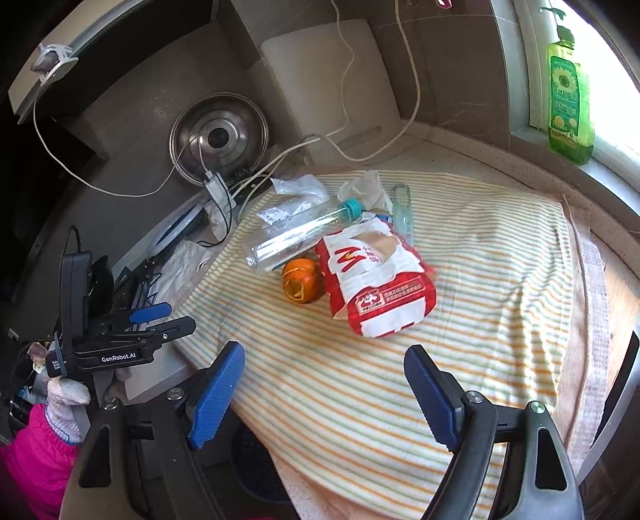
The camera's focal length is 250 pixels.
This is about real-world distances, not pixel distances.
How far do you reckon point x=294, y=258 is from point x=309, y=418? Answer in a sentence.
The direct distance between point x=294, y=258 and point x=309, y=418 works out to 19.5 centimetres.

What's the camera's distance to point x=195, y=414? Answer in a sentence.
The depth at point x=195, y=414 is 6.4 centimetres.

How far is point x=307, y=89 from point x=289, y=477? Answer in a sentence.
Point x=307, y=89 and point x=289, y=477 sit about 65.8 centimetres from each other.

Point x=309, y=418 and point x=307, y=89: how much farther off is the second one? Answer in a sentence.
The camera's distance to point x=307, y=89 is greater than its distance to point x=309, y=418 by 21.9 centimetres.

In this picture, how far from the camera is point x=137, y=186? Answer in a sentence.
Point x=137, y=186 sits 57.6 centimetres from the camera.

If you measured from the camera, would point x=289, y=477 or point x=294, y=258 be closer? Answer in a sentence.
Of point x=289, y=477 and point x=294, y=258, the camera is closer to point x=289, y=477.

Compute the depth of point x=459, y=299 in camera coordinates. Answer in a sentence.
In this image, the depth of point x=459, y=299 is roughly 22.7 centimetres.

